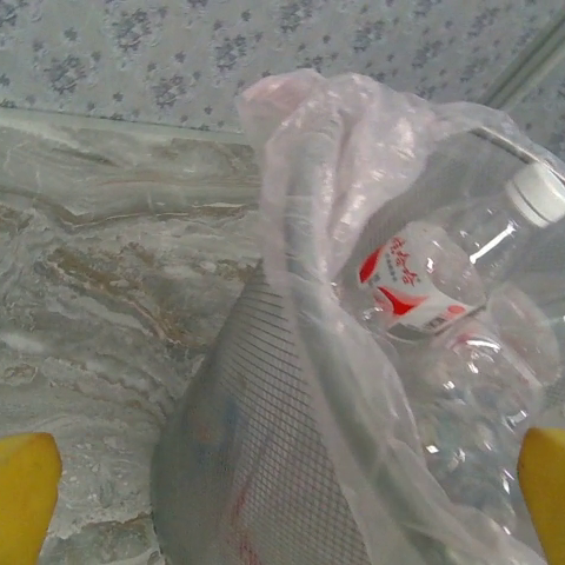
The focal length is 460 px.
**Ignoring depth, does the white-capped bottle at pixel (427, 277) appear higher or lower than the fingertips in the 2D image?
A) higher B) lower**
A

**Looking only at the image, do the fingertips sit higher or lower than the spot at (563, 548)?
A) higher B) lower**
A

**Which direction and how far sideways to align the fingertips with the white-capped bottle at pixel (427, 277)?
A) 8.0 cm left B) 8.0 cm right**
B

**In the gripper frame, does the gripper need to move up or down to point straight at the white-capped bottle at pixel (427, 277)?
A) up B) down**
B

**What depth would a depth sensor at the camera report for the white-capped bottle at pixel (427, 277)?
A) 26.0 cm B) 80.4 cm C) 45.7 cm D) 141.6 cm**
A

